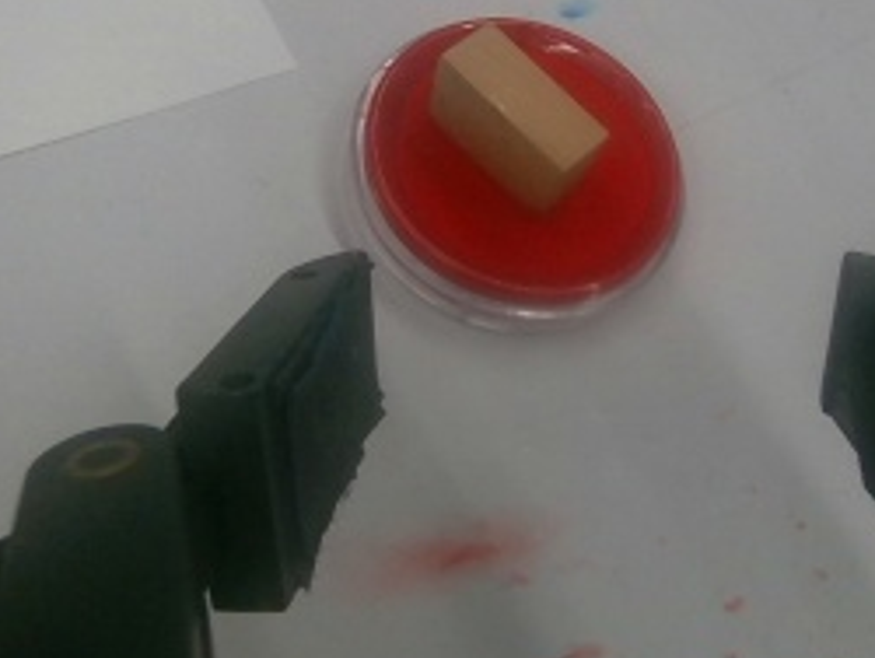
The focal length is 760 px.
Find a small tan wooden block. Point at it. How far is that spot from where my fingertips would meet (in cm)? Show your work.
Where the fingertips would meet: pixel (601, 327), depth: about 11.2 cm
Small tan wooden block: pixel (502, 110), depth: about 15.2 cm
Forward = object depth - fingertip depth = 15.2 - 11.2 = 4.0 cm
Right of the fingertips: about -1.7 cm
Down from the fingertips: about -4.1 cm
Distance = sqrt(forward^2 + right^2 + down^2) = sqrt(4.0^2 + (-1.7)^2 + (-4.1)^2) = 6.0 cm
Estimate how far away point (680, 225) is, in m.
0.200
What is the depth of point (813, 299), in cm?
20.3
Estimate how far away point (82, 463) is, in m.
0.066
